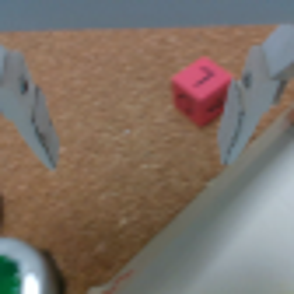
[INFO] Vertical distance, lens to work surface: 25.8 cm
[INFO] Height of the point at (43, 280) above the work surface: 3.3 cm
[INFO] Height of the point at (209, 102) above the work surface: 2.6 cm
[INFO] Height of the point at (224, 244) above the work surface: 0.0 cm
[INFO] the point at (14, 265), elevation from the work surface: 3.8 cm
